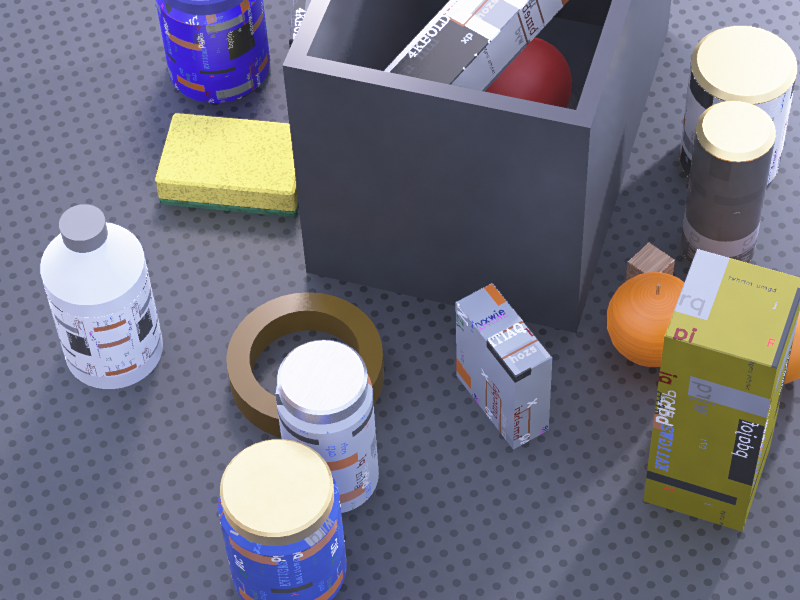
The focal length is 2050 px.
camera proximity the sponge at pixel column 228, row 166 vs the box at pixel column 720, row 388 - The box.
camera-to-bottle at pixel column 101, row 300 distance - 1.3 metres.
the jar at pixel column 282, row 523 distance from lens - 1.2 metres.
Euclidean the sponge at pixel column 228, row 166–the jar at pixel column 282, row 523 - 0.4 metres.
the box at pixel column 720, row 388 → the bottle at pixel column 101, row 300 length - 0.4 metres.
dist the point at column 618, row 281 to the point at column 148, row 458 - 0.4 metres.
